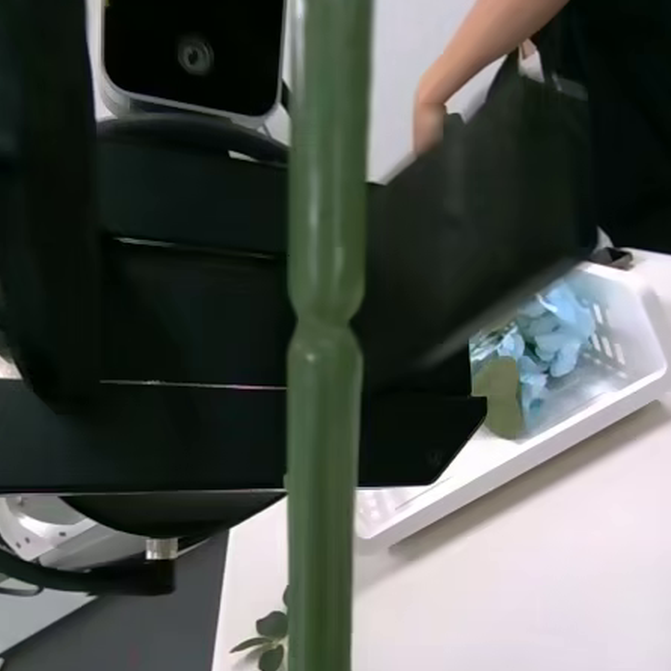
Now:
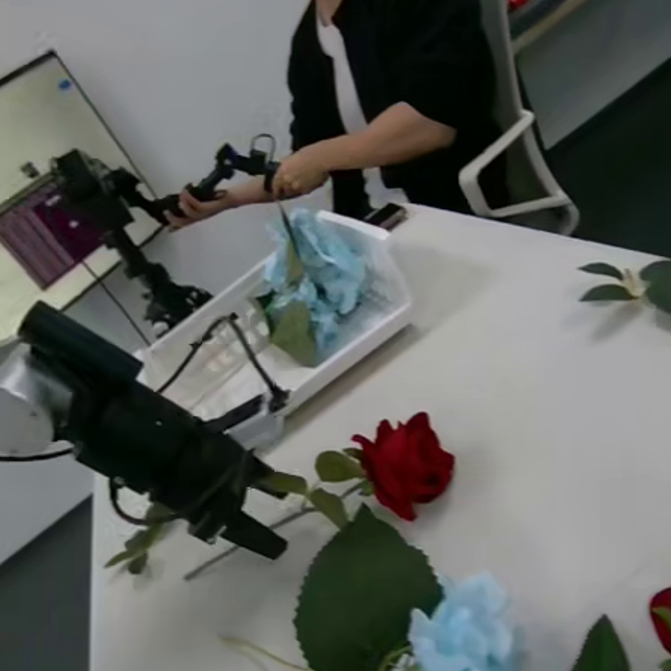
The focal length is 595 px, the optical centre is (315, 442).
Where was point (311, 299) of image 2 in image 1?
[518, 354]
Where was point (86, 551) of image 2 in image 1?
[208, 582]
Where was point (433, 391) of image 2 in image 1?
out of view
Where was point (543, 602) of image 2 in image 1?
out of view
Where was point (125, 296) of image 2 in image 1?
hidden
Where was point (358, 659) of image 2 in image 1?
out of view
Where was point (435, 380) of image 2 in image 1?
out of view
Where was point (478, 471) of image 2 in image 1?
out of view
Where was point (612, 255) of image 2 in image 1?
out of view
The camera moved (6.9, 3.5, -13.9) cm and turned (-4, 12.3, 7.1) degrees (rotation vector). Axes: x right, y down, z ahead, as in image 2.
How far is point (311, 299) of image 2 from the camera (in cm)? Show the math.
Match in image 1: (518, 354)
Lens distortion: small
Without the rotation = (518, 354) rotated by (4, -12.3, -7.1) degrees = (371, 300)
Shift in x = 371 - 311 = 60 px
Pixels from centre = 371 - 315 = 56 px
Depth = (focal length · move right - pixels from centre · move ahead) / shift = (595 · 6.9 - 56 · (-13.9)) / 60 = (4105.5 - (-778.4)) / 60 = 4883.9 / 60 = 81.4 cm
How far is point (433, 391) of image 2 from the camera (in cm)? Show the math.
Match in image 1: out of view, so can't triangulate
Depth ≈ 64.0 cm
